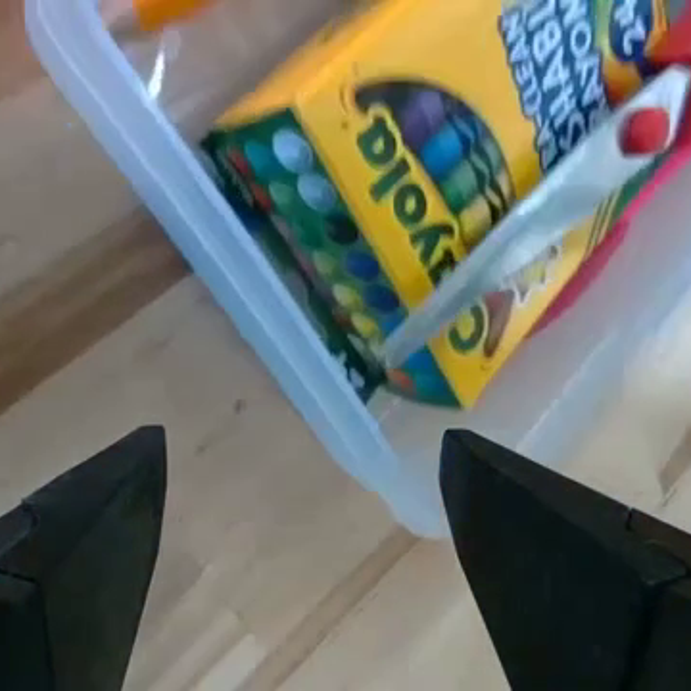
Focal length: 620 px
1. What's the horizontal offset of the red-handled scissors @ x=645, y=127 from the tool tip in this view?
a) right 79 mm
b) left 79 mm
a
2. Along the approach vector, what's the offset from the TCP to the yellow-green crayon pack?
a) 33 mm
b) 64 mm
a
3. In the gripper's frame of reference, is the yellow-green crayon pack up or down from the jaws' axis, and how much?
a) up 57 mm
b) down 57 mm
a
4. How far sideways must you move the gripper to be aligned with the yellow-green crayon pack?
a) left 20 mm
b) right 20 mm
b
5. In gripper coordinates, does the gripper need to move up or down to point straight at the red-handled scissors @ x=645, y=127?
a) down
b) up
b
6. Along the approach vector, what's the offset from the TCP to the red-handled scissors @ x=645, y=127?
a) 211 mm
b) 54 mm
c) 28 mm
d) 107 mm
b
